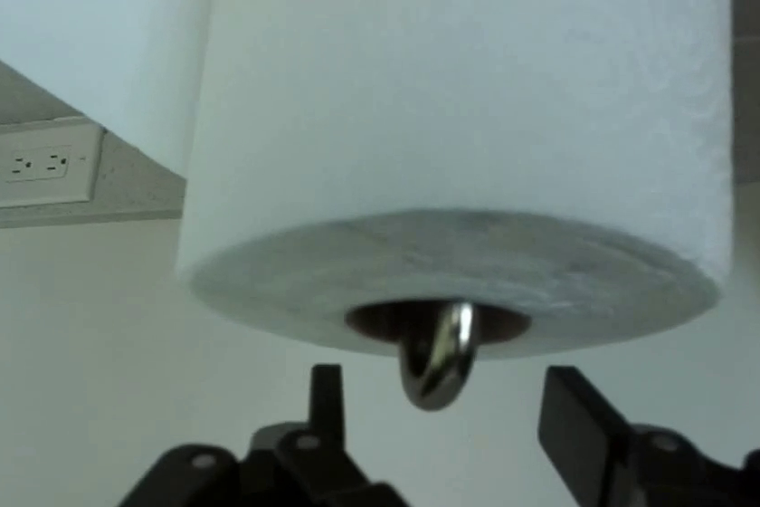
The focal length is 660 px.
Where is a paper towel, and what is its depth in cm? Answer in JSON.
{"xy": [461, 148], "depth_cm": 10.7}
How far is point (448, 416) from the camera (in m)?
0.48
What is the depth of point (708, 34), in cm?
13.0
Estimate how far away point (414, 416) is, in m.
0.49
